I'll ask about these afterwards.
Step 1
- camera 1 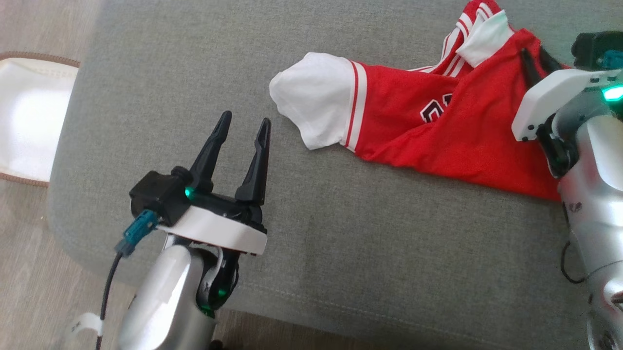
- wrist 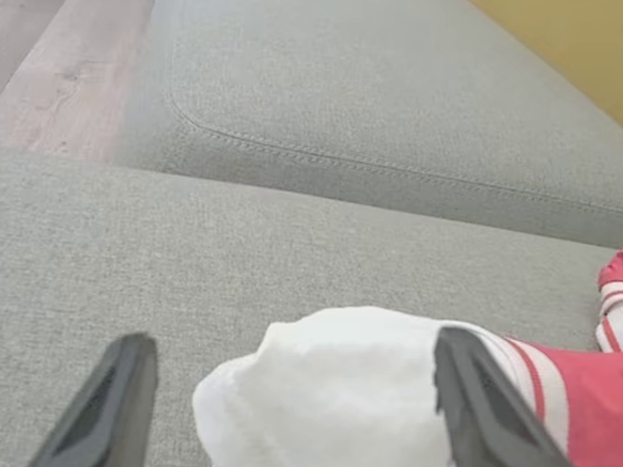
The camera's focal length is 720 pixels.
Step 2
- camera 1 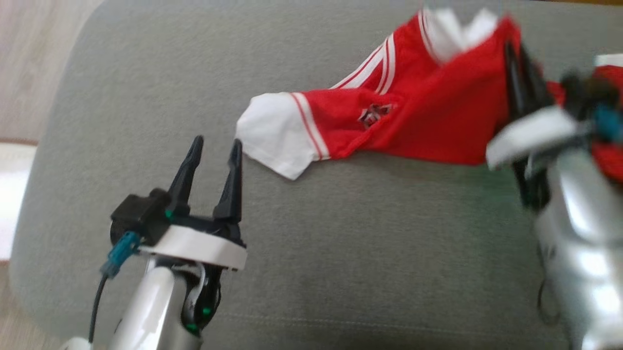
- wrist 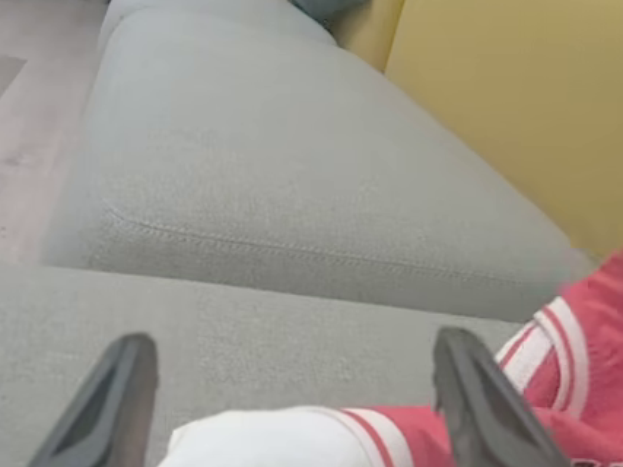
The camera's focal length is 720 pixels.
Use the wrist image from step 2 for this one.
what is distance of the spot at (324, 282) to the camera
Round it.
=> 63 centimetres.
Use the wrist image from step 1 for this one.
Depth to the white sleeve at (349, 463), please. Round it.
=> 18 centimetres.
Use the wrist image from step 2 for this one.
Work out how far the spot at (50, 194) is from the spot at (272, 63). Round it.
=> 53 centimetres.
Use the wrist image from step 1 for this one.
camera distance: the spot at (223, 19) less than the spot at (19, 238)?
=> No.
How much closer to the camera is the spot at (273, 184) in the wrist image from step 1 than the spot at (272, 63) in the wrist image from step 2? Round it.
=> 59 centimetres.
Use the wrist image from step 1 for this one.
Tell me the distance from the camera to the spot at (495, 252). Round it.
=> 41 centimetres.
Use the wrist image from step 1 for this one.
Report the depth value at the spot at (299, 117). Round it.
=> 61 centimetres.
